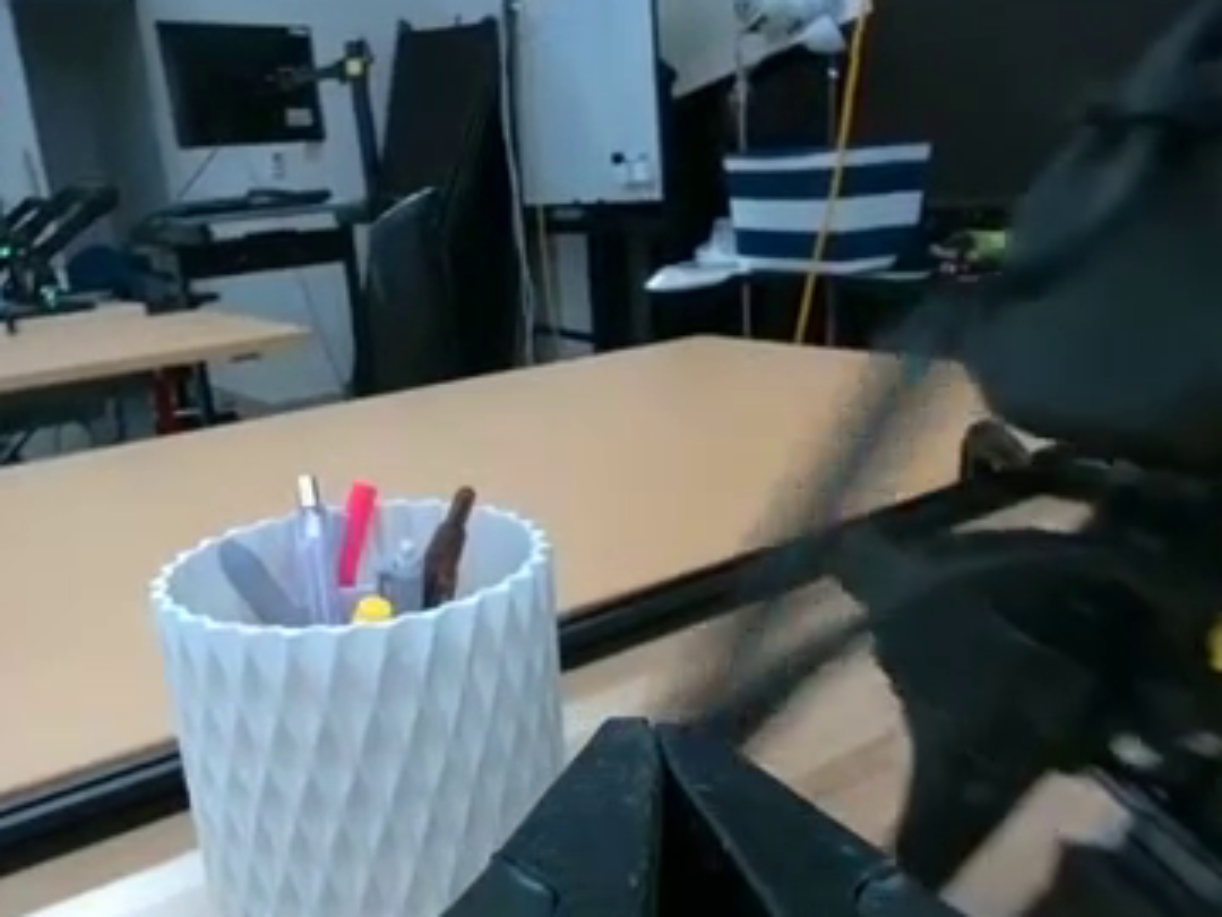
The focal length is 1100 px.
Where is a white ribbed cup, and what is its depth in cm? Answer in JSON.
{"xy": [368, 731], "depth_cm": 28.8}
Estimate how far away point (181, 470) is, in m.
1.036
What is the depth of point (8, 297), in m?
3.405
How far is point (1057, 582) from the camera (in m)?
0.229
